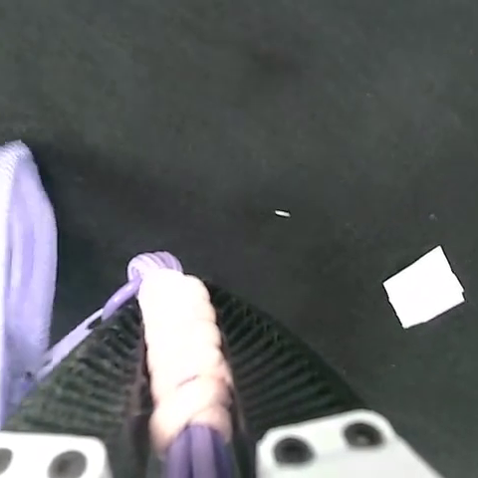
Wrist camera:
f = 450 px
Input: So how far away from us is the small white scrap at pixel x=425, y=289 in this picture?
Output: Approx. 6.3 inches.
Input: How wide is the small white scrap at pixel x=425, y=289 where the fingers would close on it?
Output: Approx. 0.9 inches.
